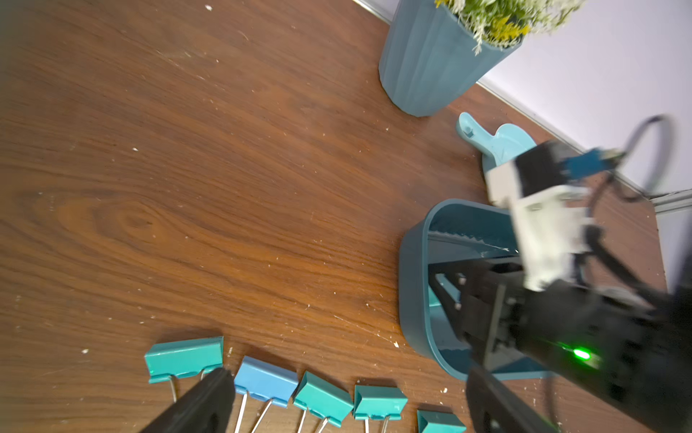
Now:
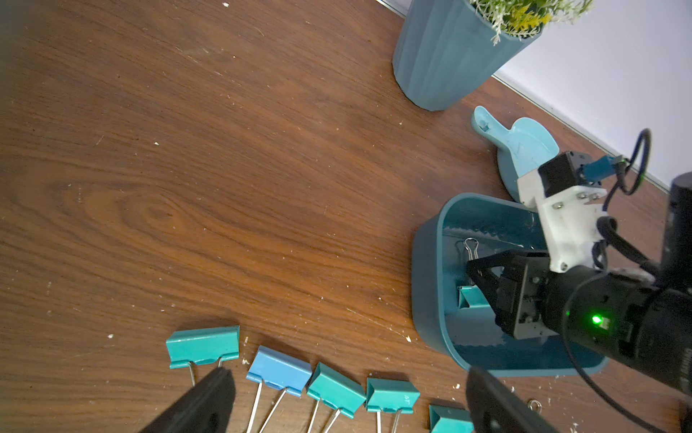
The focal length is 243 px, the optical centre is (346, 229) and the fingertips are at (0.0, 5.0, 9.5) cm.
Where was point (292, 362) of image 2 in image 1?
[278, 372]
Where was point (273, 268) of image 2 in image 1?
[259, 276]
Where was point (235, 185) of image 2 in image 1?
[218, 192]
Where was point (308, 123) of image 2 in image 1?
[294, 129]
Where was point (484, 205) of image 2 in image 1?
[469, 210]
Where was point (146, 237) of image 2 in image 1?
[124, 247]
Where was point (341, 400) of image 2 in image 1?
[328, 409]
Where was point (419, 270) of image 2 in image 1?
[406, 276]
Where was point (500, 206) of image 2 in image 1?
[484, 211]
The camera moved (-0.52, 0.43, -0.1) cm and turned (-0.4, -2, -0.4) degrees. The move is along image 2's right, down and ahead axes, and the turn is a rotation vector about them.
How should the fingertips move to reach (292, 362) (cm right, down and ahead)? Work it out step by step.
In image 1: (278, 372)
Lens distortion: small
Without the rotation = (278, 372) rotated by (0.4, 2, 0.4) degrees = (286, 368)
Parallax in x = 286 − 292 = -6 px, too small to triangulate
Depth by eye ≈ 22.0 cm
Right of the camera ≈ -4.9 cm
Down from the camera ≈ 11.2 cm
From the fingertips = (right, down, depth) − fingertips = (-4.9, 11.2, 22.0) − (0.0, 5.0, 9.5) = (-4.9, 6.2, 12.5) cm
Would closing now pinch that exact spot? no
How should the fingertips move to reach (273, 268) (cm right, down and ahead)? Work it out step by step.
In image 1: (259, 276)
Lens distortion: small
Without the rotation = (259, 276) rotated by (0.4, 2, 0.4) degrees = (268, 273)
Parallax in x = 268 − 273 = -5 px, too small to triangulate
Depth by eye ≈ 24.1 cm
Right of the camera ≈ -7.2 cm
Down from the camera ≈ 3.6 cm
From the fingertips = (right, down, depth) − fingertips = (-7.2, 3.6, 24.1) − (0.0, 5.0, 9.5) = (-7.2, -1.4, 14.6) cm
Would closing now pinch that exact spot? no
